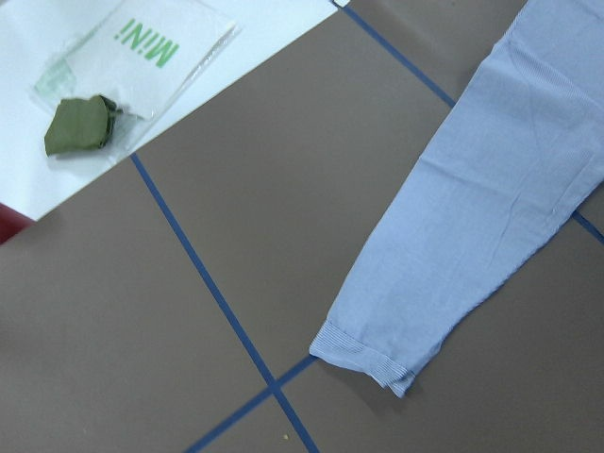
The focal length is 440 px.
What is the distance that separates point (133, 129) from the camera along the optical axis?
0.747 meters

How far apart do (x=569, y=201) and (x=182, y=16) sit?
0.749 meters

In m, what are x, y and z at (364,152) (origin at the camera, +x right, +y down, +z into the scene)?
(0.087, -0.107, 0.610)

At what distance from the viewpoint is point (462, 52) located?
644mm

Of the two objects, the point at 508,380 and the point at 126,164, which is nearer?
the point at 508,380

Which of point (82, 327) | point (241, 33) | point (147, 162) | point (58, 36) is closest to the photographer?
point (82, 327)

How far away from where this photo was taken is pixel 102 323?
58.8cm

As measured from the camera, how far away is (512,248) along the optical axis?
51.6 cm

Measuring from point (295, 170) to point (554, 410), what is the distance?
0.417m

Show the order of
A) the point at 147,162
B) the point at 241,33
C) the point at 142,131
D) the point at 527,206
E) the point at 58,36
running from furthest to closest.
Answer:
the point at 58,36 > the point at 241,33 > the point at 142,131 > the point at 147,162 > the point at 527,206

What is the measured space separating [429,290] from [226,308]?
0.825 feet

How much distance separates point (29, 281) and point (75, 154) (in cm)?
23.3

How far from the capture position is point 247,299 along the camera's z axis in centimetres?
55.9

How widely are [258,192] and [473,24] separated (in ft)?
1.355

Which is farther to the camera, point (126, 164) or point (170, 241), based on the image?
point (126, 164)

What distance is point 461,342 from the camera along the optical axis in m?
0.487

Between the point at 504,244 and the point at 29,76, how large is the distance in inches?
35.78

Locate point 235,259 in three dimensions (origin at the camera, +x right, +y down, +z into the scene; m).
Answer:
(-0.089, 0.040, 0.586)

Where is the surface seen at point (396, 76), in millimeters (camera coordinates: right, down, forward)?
(140, -225, 650)

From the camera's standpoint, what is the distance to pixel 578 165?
0.539 meters

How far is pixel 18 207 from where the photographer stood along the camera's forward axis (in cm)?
71.8

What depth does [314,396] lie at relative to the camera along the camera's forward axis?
0.496m

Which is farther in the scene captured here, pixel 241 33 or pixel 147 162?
pixel 241 33
